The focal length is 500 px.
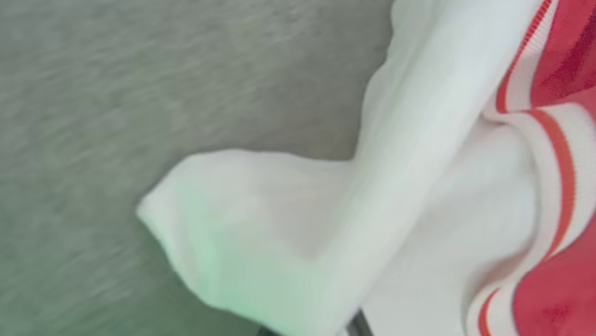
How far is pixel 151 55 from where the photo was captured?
11.0cm

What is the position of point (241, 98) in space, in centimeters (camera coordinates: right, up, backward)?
(-1.3, 1.6, -11.8)

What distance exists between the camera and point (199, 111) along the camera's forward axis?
0.369 feet

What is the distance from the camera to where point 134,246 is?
100 mm

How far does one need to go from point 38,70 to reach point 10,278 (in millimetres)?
39

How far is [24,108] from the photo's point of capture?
0.316ft

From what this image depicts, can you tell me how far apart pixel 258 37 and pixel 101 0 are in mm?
34

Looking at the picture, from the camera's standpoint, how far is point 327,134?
126 millimetres

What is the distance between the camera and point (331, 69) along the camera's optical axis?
5.12 inches

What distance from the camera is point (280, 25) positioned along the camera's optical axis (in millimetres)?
126

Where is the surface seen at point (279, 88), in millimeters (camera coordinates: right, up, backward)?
(-4, 19, -123)

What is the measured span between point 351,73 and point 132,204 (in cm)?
6.4

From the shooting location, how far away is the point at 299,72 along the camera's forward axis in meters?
0.126

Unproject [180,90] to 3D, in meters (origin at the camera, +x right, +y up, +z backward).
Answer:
(-0.025, 0.016, -0.111)

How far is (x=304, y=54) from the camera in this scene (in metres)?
0.127
